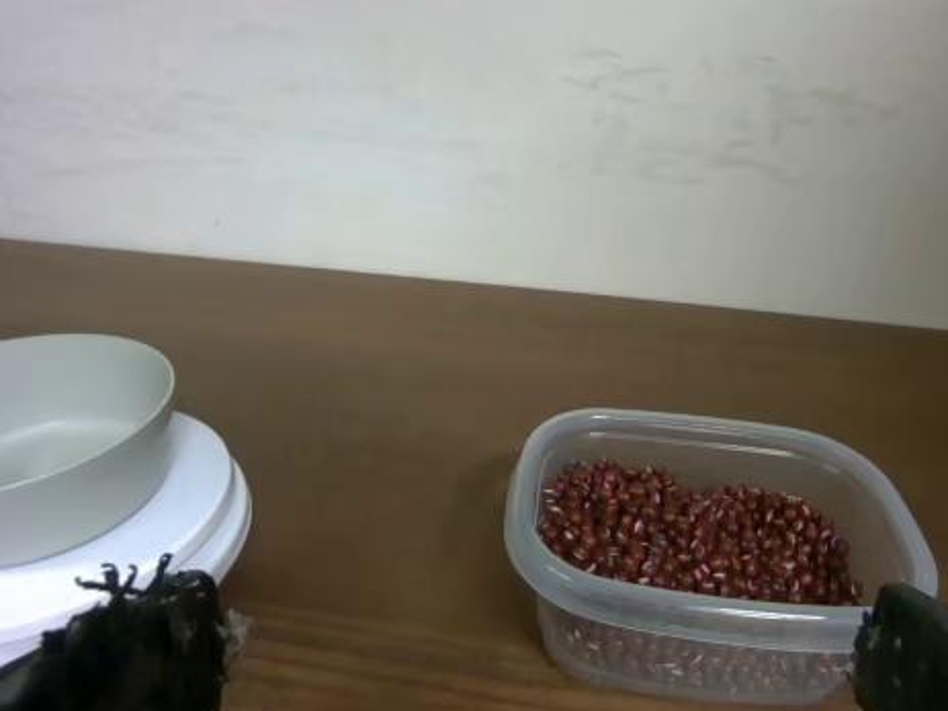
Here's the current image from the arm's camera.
Input: In the left-right direction, how far is the bowl @ (35,412) from the fingers? Give it in inches.
Output: 9.7 inches to the left
Input: How far does the TCP still need to travel forward to reach the level of the bowl @ (35,412)? Give it in inches.
Output: 8.0 inches
